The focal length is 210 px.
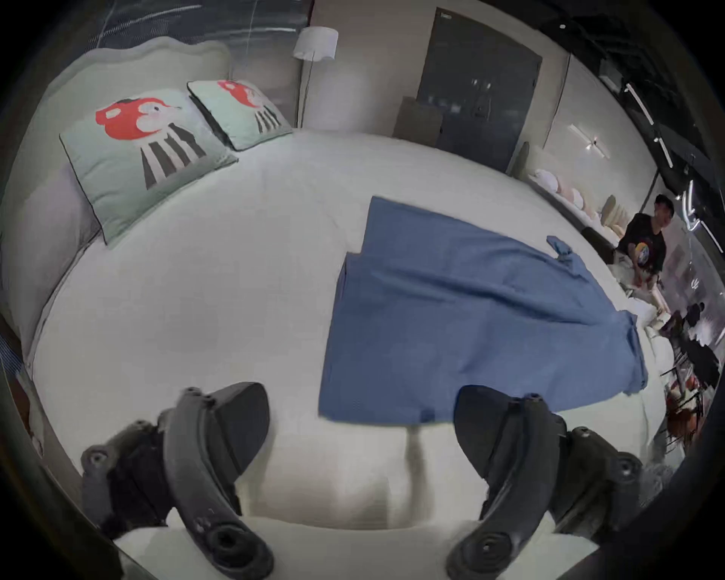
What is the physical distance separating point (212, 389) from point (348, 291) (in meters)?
0.148

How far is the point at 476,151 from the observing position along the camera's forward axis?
215.8cm

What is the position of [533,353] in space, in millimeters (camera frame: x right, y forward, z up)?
(189, 182, -71)

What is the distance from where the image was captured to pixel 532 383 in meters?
0.158

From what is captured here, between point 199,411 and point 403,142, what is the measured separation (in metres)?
1.229

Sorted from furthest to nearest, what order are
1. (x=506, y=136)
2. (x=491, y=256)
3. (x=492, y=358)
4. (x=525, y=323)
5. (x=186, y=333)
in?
1. (x=506, y=136)
2. (x=491, y=256)
3. (x=525, y=323)
4. (x=492, y=358)
5. (x=186, y=333)

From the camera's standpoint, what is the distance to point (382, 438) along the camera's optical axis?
0.123 meters

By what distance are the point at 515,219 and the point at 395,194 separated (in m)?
0.339

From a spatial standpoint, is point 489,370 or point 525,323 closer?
point 489,370

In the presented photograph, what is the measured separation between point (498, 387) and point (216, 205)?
0.454 meters

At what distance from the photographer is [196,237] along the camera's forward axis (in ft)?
0.760

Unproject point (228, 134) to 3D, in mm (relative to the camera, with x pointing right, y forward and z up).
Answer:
(-461, 515, 532)

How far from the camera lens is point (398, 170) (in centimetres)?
51.6

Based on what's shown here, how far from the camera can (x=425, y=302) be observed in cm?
20.9

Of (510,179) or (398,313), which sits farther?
(510,179)

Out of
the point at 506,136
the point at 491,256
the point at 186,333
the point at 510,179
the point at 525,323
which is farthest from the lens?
the point at 506,136

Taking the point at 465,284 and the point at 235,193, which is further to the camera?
the point at 235,193

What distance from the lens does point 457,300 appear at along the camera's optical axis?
8.54 inches

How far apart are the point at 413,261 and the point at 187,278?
0.264m

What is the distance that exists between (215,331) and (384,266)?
0.183 meters

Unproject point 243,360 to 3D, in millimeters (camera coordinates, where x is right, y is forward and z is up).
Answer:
(-93, 145, -55)

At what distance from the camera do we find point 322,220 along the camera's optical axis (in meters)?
0.288

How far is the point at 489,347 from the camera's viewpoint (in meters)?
0.181
